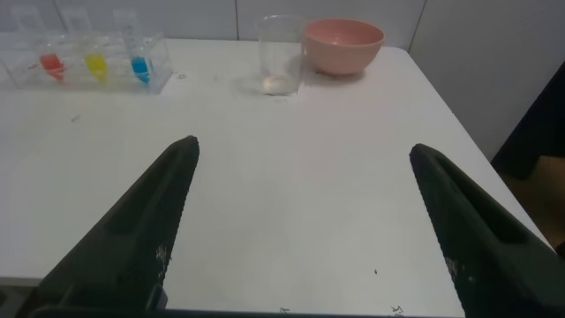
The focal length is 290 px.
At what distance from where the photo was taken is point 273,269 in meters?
0.26

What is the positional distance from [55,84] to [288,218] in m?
0.48

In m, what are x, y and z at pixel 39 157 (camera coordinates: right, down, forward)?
(-0.305, -0.006, 0.358)

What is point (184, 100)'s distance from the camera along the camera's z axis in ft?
1.53

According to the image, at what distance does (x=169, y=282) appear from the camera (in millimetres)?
246

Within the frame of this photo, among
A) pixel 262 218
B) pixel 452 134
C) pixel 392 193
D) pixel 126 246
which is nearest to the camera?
pixel 126 246

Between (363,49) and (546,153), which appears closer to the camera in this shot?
(363,49)

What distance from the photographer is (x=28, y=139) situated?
1.262 ft

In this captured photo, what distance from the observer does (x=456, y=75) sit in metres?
0.71

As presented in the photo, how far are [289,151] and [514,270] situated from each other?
1.043ft

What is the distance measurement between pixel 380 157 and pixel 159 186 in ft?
1.09

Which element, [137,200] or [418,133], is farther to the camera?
[418,133]

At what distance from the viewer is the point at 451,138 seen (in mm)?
406

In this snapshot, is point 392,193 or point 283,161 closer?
point 392,193

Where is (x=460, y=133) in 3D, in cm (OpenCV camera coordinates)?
(26.2, -4.1, 41.4)

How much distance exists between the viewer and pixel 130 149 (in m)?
0.37

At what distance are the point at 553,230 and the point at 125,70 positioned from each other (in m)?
1.41

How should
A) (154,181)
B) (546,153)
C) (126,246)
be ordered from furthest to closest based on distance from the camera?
(546,153), (154,181), (126,246)

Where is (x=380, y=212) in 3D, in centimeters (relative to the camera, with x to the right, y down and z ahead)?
(10.7, 5.4, 30.6)

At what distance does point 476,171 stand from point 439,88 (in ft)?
1.52

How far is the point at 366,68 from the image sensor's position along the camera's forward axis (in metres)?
0.57

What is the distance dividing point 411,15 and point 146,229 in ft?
2.35

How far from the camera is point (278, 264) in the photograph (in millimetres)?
260
